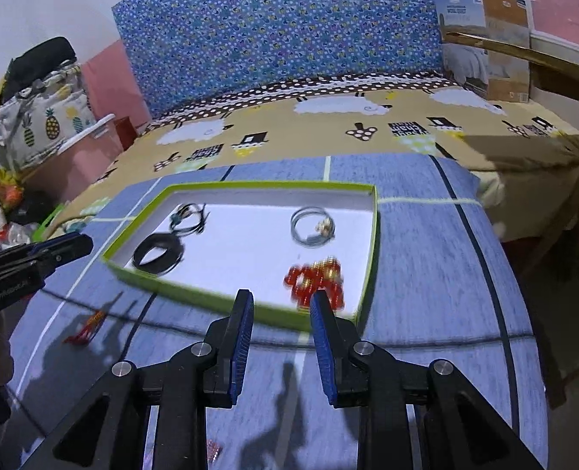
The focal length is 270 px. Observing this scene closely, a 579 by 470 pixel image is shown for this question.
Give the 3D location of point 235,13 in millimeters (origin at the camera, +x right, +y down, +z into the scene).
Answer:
(-254, -1088, 950)

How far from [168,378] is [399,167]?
35.1 cm

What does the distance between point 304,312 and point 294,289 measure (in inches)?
1.36

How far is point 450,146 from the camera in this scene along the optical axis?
496 millimetres

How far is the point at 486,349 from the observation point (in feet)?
0.456

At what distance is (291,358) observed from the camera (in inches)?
6.82

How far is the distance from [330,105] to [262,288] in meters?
0.820

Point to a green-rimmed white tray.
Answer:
[369, 243]

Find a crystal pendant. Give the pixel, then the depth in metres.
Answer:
(188, 216), 0.334 metres

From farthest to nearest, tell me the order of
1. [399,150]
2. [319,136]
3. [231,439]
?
1. [319,136]
2. [399,150]
3. [231,439]

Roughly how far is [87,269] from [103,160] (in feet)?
3.029

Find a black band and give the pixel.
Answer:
[158,255]

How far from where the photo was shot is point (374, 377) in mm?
65

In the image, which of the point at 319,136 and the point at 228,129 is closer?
the point at 319,136

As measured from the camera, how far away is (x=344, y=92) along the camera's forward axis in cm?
98.4

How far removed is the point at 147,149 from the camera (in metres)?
0.878

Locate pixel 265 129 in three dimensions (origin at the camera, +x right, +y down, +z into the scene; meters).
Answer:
(-0.069, -0.314, 0.750)

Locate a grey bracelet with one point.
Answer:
[312,225]

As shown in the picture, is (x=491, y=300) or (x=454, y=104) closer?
(x=491, y=300)

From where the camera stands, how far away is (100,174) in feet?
3.009

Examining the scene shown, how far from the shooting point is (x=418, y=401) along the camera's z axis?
0.062 metres
